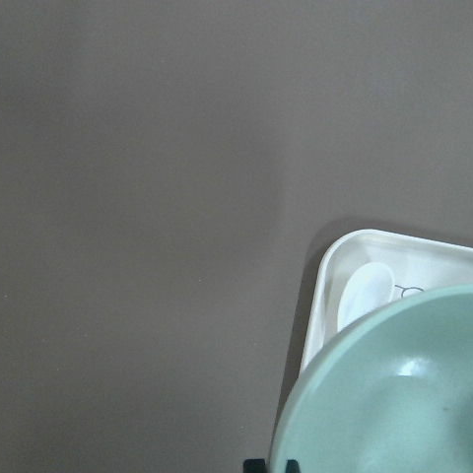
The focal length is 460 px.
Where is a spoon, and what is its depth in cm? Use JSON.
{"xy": [369, 290], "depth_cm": 31.3}
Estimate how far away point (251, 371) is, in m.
0.318
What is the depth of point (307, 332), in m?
0.318
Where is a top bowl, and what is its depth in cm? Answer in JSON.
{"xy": [437, 384], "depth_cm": 19.5}
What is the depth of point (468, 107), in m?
0.337
